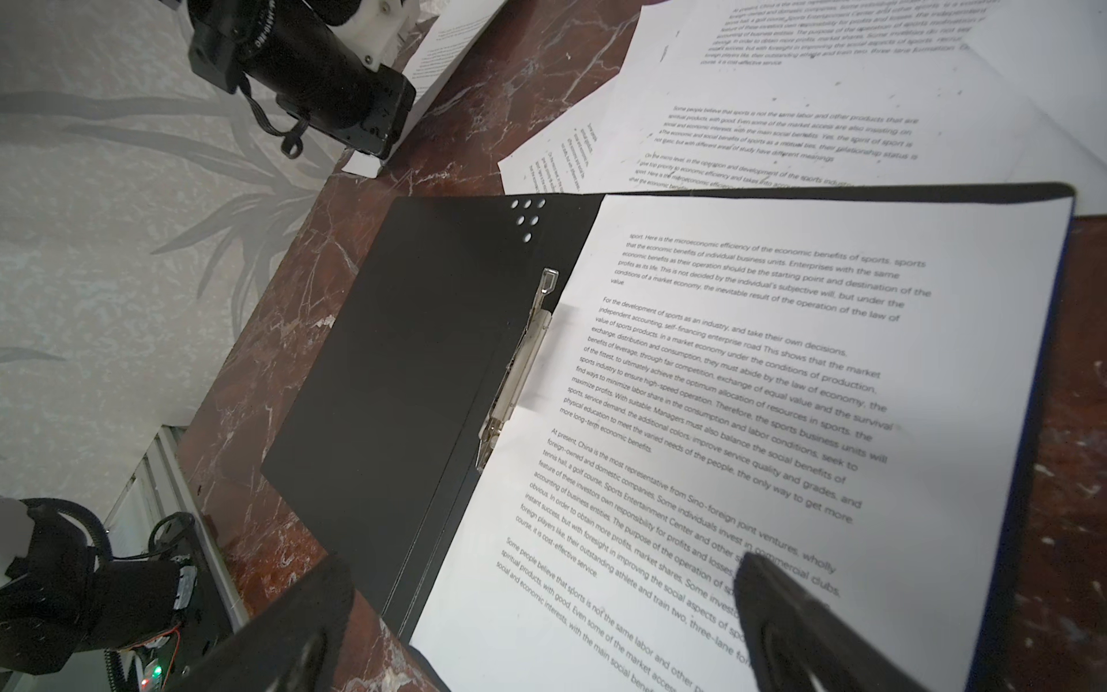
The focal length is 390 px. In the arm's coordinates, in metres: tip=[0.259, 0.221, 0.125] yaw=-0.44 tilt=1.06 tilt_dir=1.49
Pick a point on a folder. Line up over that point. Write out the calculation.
Folder: pixel (420, 360)
Spot straight below the gripper: (663, 569)
Offset right in the picture ≈ -0.179 m
Offset up in the picture ≈ 0.146 m
Picture right, in the arm's axes = (cos(yaw), sin(yaw)) = (cos(-0.44), sin(-0.44)) = (0.905, -0.426)
Picture up, in the arm's axes = (-sin(yaw), cos(yaw)) = (0.426, 0.905)
Move = offset right × picture right + offset up × picture up = -0.179 × (0.905, -0.426) + 0.146 × (0.426, 0.905) = (-0.100, 0.208) m
New position = tip + move = (0.259, 0.221) + (-0.100, 0.208) = (0.159, 0.429) m
Length of the move = √((-0.100)² + 0.208²) = 0.231 m
Lined up before moving (within 0.02 m)? 0.231 ≥ 0.02, so no
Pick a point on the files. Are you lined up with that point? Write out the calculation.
Files: pixel (779, 360)
Spot straight below the gripper: (663, 569)
Offset right in the picture ≈ 0.068 m
Offset up in the picture ≈ 0.083 m
Picture right, in the arm's axes = (cos(yaw), sin(yaw)) = (cos(-0.44), sin(-0.44)) = (0.905, -0.426)
Picture up, in the arm's axes = (-sin(yaw), cos(yaw)) = (0.426, 0.905)
Move = offset right × picture right + offset up × picture up = 0.068 × (0.905, -0.426) + 0.083 × (0.426, 0.905) = (0.097, 0.046) m
New position = tip + move = (0.259, 0.221) + (0.097, 0.046) = (0.356, 0.267) m
Length of the move = √(0.097² + 0.046²) = 0.107 m
Lined up (within 0.02 m)? 0.107 ≥ 0.02, so no
